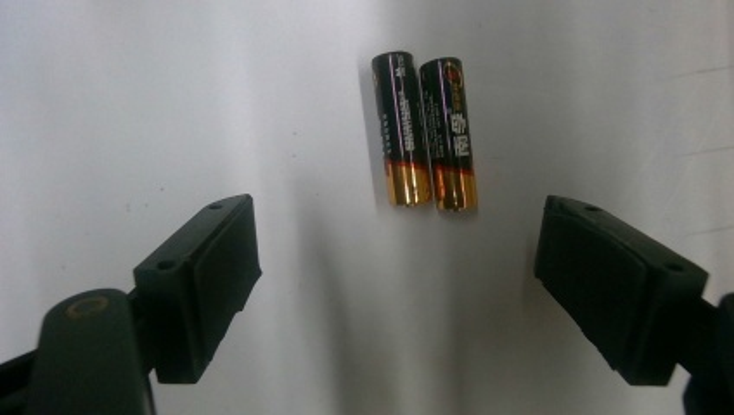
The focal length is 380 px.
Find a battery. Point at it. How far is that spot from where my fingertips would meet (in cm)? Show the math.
Where the fingertips would meet: pixel (396, 229), depth ≈ 11.2 cm
Battery: pixel (393, 70), depth ≈ 11.8 cm
Forward = object depth − fingertip depth = 11.8 − 11.2 = 0.6 cm
Right of the fingertips ≈ 0.0 cm
Down from the fingertips ≈ -5.0 cm
Distance = √(forward² + right² + down²) = √(0.6² + 0.0² + (-5.0)²) = 5.0 cm
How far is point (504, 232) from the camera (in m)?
0.140
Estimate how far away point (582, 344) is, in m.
0.145
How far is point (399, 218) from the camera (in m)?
0.136
